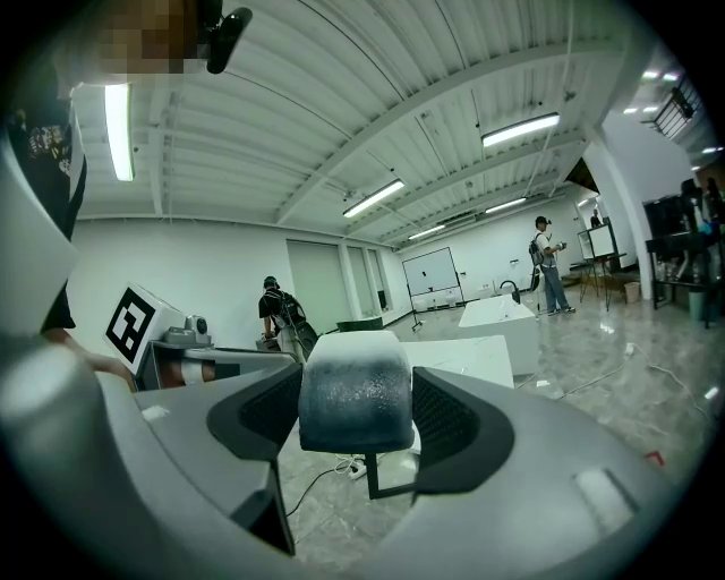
Say how far the spot at pixel column 468, row 258 is from the spot at pixel column 505, row 335. (in metres) Roughly is fine.
=> 4.3 meters
Say how far the spot at pixel column 458, row 219 is from the hall near column 280, row 312. (in metres) Roughly is fine.
=> 5.4 meters
Say how far the spot at pixel column 284, row 150 is from the spot at pixel column 508, row 265. (in metres) Roughly is fine.
=> 6.1 meters
Say how far the spot at pixel column 323, row 172 is from the spot at pixel column 403, row 148. (in metres) Roughly is fine.
=> 1.2 meters
In this photo, does the hall near column 280, row 312 lie less than 5 meters from the point the shot was taken from? Write 1 for yes and 0 for no.
=> 1
How far into the scene is the spot at pixel column 468, row 258, counting from the camera in metres? Roughly is fine.
=> 4.9 meters
